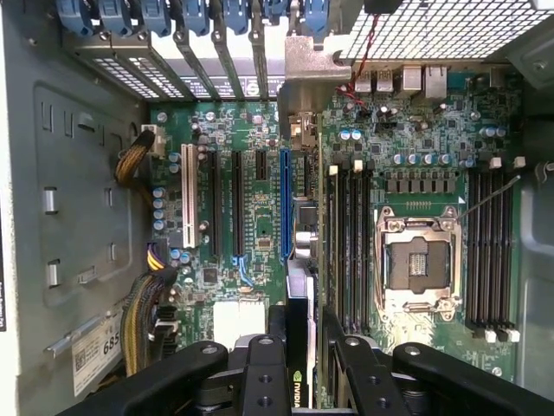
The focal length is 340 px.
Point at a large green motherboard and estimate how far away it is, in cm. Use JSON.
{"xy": [431, 158], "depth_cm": 28.8}
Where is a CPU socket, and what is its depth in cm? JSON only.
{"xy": [418, 250], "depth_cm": 29.7}
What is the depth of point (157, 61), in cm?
20.4
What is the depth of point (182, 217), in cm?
29.4
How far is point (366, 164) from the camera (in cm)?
28.8
